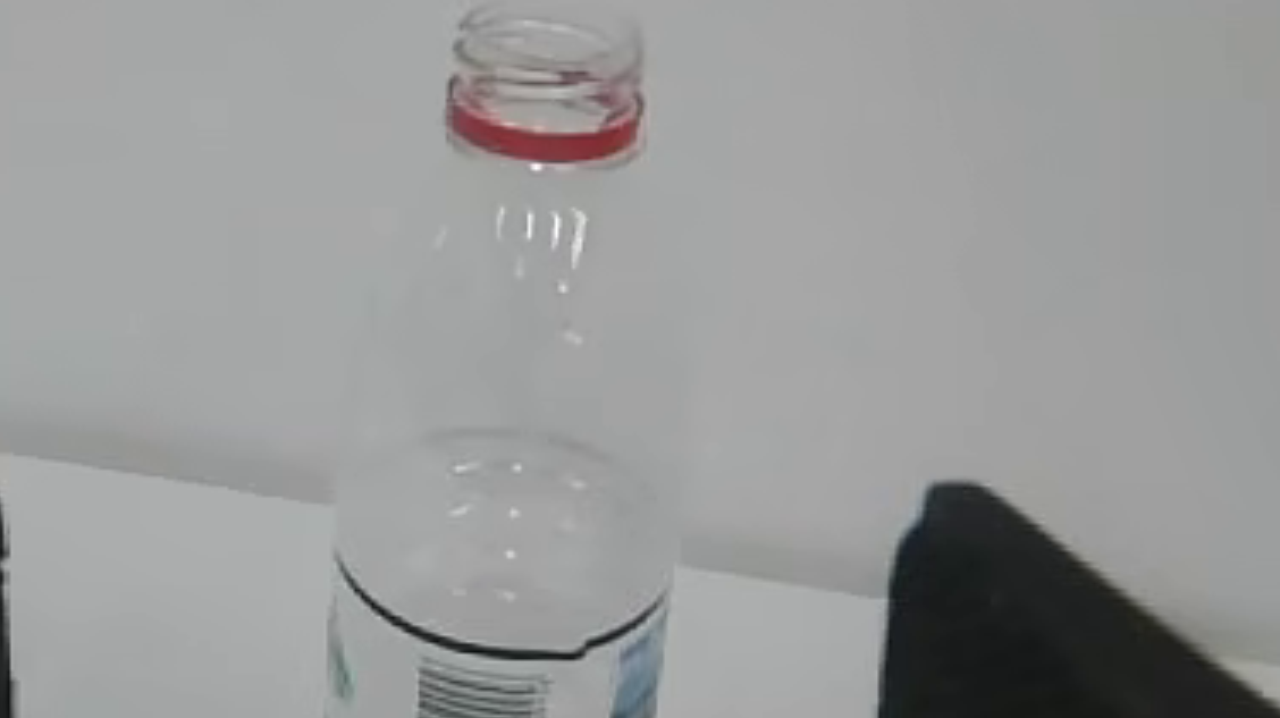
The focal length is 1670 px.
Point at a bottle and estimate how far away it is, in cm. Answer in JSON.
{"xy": [502, 508], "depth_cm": 27.9}
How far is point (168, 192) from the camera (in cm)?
50.4
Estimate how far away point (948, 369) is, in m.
0.475
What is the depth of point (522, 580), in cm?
27.7
